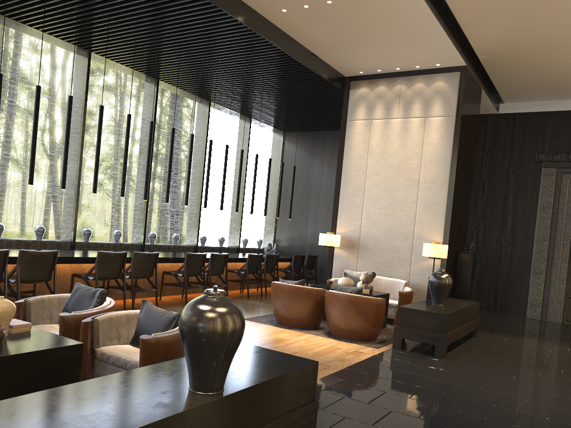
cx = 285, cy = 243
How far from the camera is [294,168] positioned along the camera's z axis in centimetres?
1159

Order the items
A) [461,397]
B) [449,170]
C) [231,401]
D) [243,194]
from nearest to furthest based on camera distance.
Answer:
[231,401]
[461,397]
[449,170]
[243,194]

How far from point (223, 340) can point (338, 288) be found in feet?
13.6

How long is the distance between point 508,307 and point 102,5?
9055 millimetres

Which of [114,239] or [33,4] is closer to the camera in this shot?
[33,4]

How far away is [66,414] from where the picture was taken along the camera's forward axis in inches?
74.8

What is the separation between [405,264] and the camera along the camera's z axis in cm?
828

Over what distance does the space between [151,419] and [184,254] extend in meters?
7.10

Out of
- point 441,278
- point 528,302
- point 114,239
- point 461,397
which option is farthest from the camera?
point 528,302

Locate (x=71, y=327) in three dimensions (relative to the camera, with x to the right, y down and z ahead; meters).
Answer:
(-1.56, 0.62, 3.60)

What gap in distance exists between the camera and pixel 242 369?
2711 mm

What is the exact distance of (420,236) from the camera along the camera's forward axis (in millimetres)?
8144

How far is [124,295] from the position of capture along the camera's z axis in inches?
262

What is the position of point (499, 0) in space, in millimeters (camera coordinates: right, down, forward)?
(2651, -3007, 6120)

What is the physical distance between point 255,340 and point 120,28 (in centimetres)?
478

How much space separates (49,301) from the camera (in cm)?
413

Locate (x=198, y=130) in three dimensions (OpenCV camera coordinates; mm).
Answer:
(-1892, -2458, 10773)

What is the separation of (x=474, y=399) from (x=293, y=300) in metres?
2.81

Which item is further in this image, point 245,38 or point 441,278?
point 245,38

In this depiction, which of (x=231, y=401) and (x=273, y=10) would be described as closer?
(x=231, y=401)

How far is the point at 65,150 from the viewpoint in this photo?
6.64 m

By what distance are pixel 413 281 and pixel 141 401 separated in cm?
667

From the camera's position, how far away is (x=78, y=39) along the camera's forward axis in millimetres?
7643
